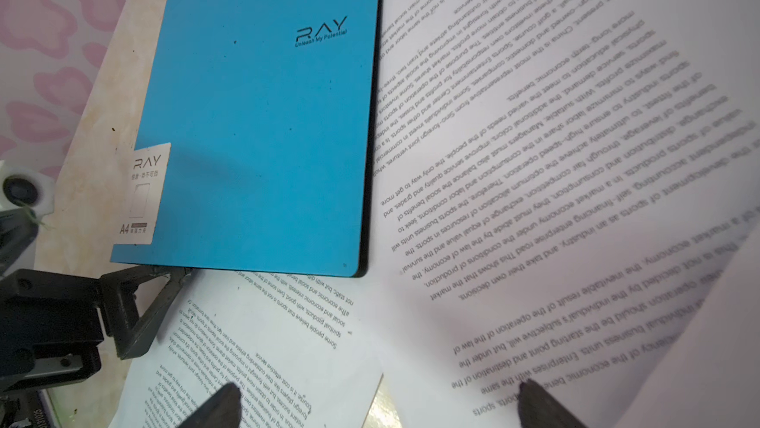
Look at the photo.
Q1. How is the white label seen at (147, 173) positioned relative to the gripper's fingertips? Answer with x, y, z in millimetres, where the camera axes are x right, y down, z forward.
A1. (-200, -99, 160)

